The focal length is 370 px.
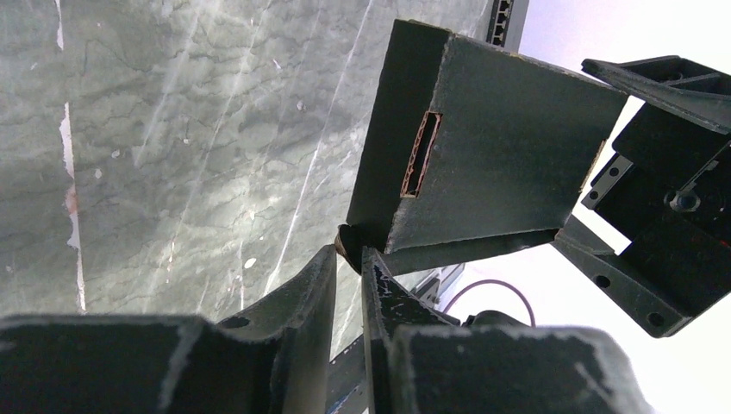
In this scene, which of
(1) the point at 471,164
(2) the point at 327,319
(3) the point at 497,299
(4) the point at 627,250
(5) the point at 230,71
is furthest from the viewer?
(3) the point at 497,299

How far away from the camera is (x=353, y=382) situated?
395 millimetres

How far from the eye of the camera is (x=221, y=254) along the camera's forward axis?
0.635 ft

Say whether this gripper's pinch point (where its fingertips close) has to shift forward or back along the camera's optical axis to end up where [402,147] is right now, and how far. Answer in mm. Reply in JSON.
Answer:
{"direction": "back", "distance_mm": 23}

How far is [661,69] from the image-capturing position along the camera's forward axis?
204 mm

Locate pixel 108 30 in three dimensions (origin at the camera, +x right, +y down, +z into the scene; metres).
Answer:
(-0.086, -0.060, 0.124)

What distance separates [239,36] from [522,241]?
0.569 feet

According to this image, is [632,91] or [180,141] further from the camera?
[632,91]

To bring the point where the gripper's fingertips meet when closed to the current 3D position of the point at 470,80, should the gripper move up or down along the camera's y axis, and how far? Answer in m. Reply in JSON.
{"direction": "up", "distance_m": 0.058}

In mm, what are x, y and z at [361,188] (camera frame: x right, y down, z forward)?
(-1, -8, 146)

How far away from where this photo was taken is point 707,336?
56.8 centimetres

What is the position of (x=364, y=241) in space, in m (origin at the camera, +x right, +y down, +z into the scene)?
(0.000, 0.013, 0.149)

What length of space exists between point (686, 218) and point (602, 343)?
244 mm

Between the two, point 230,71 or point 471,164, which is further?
point 230,71

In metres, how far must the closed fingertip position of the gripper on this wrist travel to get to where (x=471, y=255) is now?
0.063

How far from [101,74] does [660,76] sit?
0.266 metres

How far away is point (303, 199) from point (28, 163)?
0.142 metres

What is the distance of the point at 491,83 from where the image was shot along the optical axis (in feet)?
0.404

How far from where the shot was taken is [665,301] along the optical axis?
0.208 metres

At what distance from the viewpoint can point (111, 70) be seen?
128 millimetres

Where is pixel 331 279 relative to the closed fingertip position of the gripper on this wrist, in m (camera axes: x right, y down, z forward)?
(-0.005, 0.006, -0.023)

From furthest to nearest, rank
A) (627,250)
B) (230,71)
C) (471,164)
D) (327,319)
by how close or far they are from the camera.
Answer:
1. (627,250)
2. (230,71)
3. (471,164)
4. (327,319)

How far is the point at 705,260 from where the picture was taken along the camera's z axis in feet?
0.673

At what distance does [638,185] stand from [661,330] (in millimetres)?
94

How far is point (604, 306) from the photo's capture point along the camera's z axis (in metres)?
0.636

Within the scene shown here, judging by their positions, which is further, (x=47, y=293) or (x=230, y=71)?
(x=230, y=71)

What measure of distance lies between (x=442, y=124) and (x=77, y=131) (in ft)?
0.402
